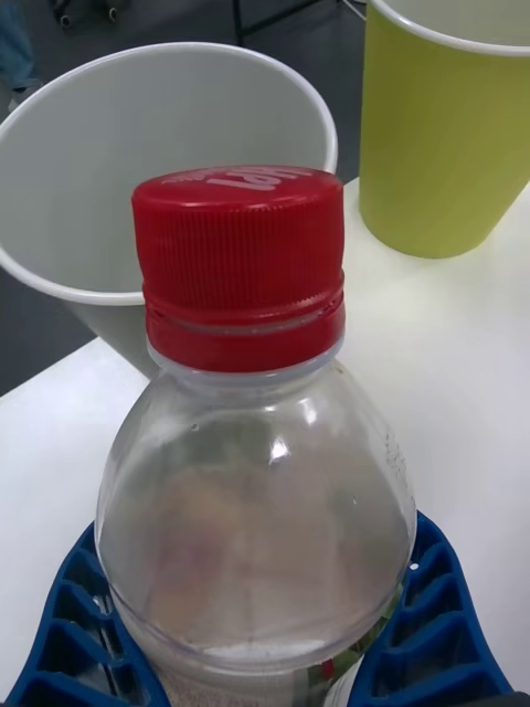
### Can you tell me which is farther away, the point at (102, 30) or the white table @ (464, 354)?
A) the white table @ (464, 354)
B) the point at (102, 30)
B

### Which has the larger distance to the camera, the point at (391, 350) or the green bin @ (442, 133)?
A) the point at (391, 350)
B) the green bin @ (442, 133)
A

### Estimate how far from the lens the point at (120, 190) is.
A) 17 centimeters
B) 36 centimeters
B

### The point at (494, 140) is how far from the camera?
A) 113 centimeters
B) 211 centimeters
C) 33 centimeters
D) 61 centimeters
C

### Looking at this photo, what's the depth of the gray bin @ (144, 166)?
A) 123 centimeters
B) 36 centimeters
C) 66 centimeters
B

### what depth is the point at (39, 336) at
A) 66 centimeters
B) 134 centimeters
C) 555 centimeters
D) 272 centimeters
B

### In terms of distance to the camera, which is greater: the point at (54, 35) or the point at (513, 275)?
A) the point at (513, 275)
B) the point at (54, 35)
B

